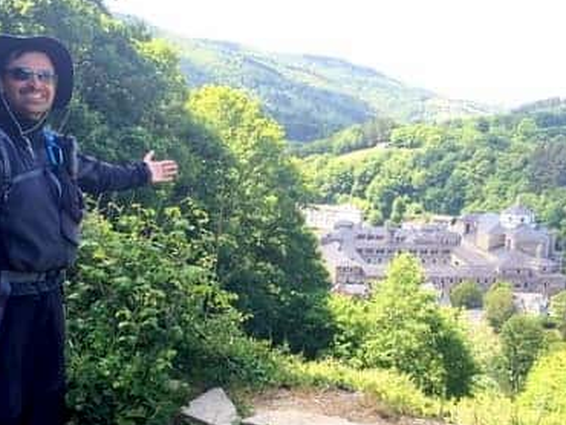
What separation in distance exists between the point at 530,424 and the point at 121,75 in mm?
14145

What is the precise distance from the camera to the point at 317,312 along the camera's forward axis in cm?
1918

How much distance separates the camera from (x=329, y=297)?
21.7m

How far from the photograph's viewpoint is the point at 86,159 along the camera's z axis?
339 cm

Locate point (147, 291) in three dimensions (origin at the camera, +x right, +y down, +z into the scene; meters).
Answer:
(-0.78, 0.46, 3.91)

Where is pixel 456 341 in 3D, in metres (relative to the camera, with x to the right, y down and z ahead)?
(6.04, 4.49, 22.76)

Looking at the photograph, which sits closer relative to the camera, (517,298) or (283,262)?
(283,262)

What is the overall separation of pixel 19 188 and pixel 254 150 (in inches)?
749

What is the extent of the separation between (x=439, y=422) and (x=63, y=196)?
2682 mm

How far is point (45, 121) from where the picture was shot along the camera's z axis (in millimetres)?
3163

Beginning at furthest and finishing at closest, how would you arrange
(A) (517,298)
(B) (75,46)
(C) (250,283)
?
(A) (517,298) → (C) (250,283) → (B) (75,46)

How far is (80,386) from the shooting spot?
363 cm

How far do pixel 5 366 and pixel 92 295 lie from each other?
44.9 inches

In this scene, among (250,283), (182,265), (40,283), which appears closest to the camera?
(40,283)

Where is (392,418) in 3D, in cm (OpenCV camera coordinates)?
(71, 133, 423)

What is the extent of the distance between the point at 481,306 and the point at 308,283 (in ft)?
185

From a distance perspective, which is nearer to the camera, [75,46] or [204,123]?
[75,46]

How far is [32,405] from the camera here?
10.7 feet

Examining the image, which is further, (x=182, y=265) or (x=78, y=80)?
(x=78, y=80)

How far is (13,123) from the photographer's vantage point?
119 inches

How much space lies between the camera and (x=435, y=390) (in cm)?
1509

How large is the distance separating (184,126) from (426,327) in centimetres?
975

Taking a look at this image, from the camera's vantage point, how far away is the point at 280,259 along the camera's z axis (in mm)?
20737
